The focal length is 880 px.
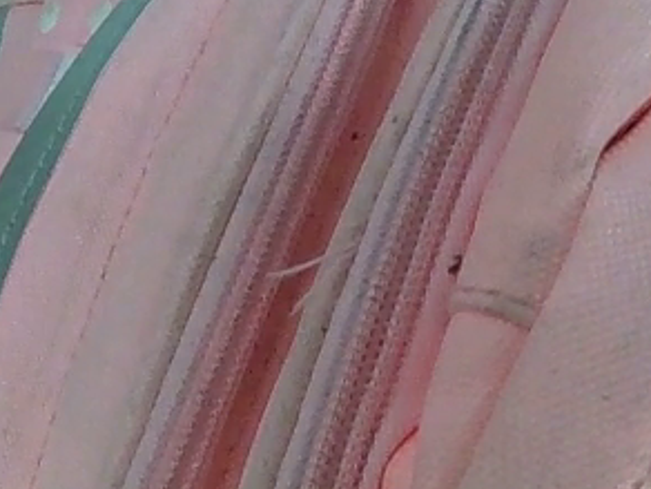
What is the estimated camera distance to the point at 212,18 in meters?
0.137

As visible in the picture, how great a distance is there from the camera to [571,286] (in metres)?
0.086

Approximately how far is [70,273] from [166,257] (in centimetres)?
1.8

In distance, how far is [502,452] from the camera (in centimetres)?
7.9

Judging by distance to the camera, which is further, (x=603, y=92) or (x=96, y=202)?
(x=96, y=202)

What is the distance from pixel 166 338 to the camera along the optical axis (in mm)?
125

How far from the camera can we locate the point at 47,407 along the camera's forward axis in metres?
0.133

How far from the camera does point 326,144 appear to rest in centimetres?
12.7

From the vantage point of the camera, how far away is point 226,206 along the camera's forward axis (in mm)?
125

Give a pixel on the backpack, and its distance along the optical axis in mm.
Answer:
(248, 215), 125 mm

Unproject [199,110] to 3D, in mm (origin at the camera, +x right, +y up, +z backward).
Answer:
(-18, 20, -133)

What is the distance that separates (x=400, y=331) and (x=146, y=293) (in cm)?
3.9

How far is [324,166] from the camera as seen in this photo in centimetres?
12.8

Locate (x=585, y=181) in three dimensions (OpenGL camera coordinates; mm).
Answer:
(29, 7, -95)

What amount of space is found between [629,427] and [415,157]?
5.0 cm

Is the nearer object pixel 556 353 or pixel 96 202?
pixel 556 353

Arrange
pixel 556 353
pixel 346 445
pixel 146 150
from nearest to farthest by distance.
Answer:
pixel 556 353 → pixel 346 445 → pixel 146 150

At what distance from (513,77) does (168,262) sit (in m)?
0.055
